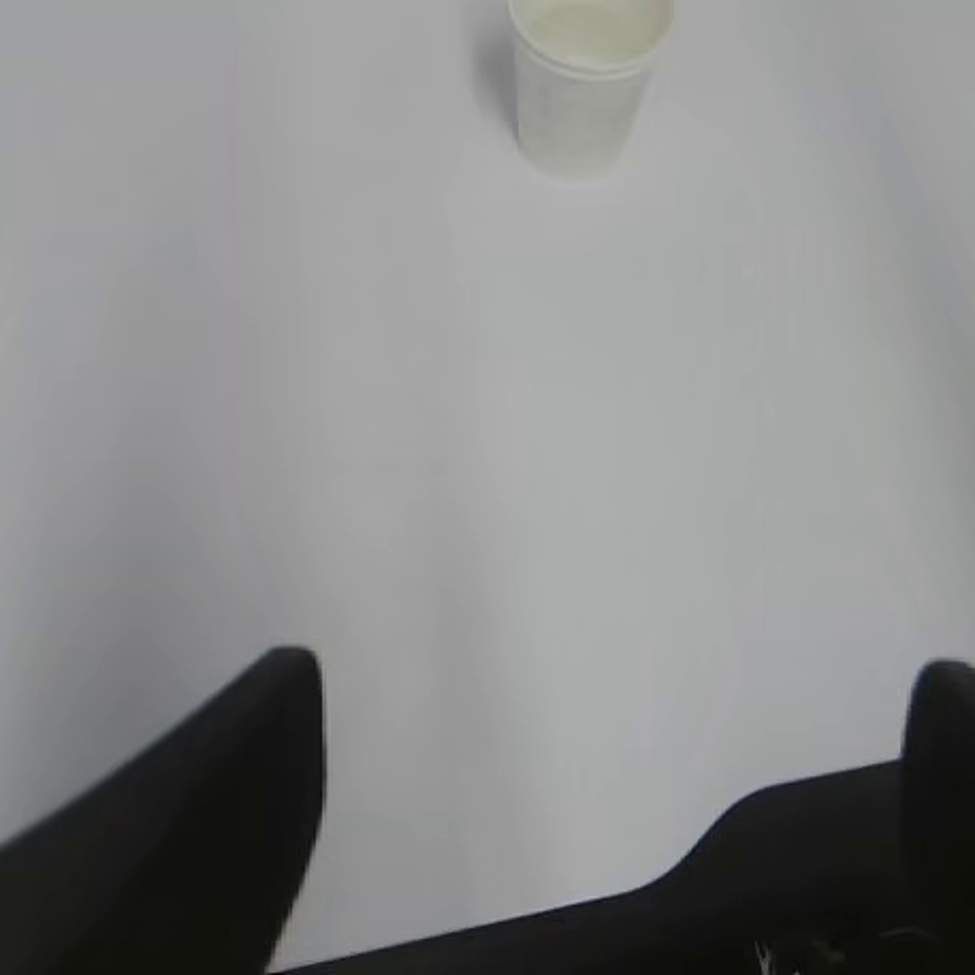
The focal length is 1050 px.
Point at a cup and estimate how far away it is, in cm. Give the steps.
Pixel: (589, 9)
Opposite edges: (515, 65), (651, 65)
Apparent span = 651 − 515 = 136 px
Actual span ≈ 5.6 cm
Distance = focal length × actual span / apparent span = 1050 × 5.6 / 136 = 43.2 cm
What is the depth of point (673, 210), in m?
0.494
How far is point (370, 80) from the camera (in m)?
0.503
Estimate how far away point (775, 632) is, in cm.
41.6
